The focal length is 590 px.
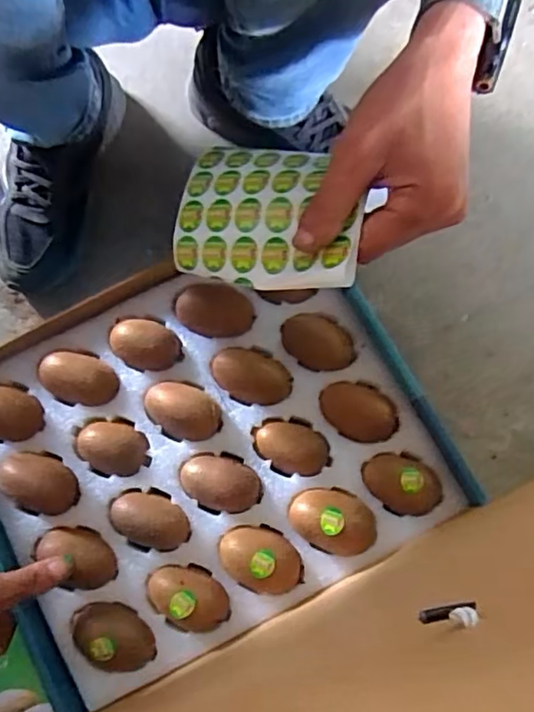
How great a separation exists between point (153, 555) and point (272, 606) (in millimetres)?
107

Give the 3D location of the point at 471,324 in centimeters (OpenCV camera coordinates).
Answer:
(22.2, -3.4, 65.5)

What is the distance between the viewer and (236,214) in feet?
1.219

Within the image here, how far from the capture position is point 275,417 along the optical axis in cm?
51.5

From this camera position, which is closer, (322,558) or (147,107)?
(322,558)

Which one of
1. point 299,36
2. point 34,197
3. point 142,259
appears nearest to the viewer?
point 299,36

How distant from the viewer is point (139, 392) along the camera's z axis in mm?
515

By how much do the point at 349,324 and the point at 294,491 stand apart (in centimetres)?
15.5

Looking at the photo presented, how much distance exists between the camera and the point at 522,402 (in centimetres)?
63.4

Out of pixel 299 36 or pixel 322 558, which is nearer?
pixel 299 36

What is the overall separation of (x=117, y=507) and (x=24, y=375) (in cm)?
14.4

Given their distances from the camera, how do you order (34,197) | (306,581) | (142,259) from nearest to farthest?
(306,581), (34,197), (142,259)

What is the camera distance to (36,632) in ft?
1.509

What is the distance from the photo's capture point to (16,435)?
1.619ft

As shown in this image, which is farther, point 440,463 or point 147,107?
point 147,107

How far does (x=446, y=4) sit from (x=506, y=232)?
0.384m

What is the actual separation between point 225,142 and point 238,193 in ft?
1.252

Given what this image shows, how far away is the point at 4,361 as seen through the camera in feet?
1.705

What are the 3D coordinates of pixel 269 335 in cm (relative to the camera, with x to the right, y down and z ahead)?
(0.2, -1.8, 53.0)

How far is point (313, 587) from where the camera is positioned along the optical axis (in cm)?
48.1

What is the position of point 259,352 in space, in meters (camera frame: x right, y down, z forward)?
(-0.007, -0.003, 0.525)

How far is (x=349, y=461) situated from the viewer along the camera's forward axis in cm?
50.8

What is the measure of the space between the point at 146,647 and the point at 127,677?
2.7 centimetres
